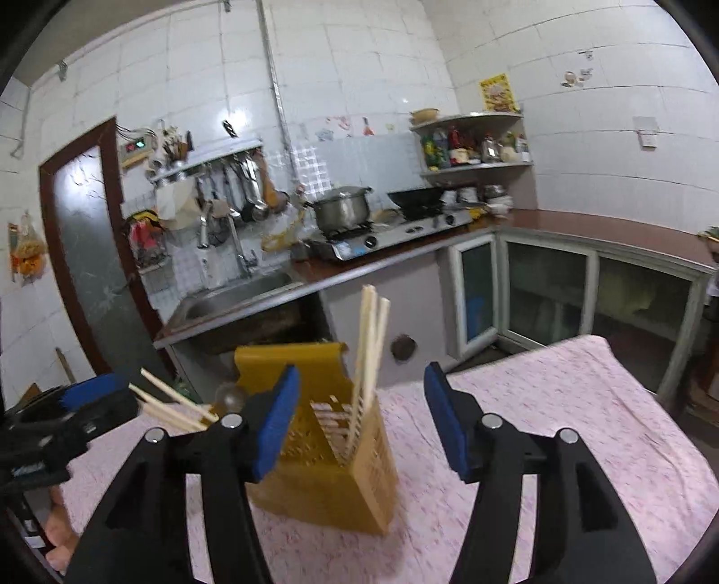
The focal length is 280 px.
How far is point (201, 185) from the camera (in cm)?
112.7
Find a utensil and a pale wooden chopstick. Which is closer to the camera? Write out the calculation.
Utensil: pixel (343, 210), depth ≈ 111.1 cm
Pale wooden chopstick: pixel (146, 396), depth ≈ 16.3 cm
Depths: 16.3 < 111.1
Closer: pale wooden chopstick
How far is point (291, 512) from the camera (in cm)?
19.9
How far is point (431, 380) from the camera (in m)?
0.11
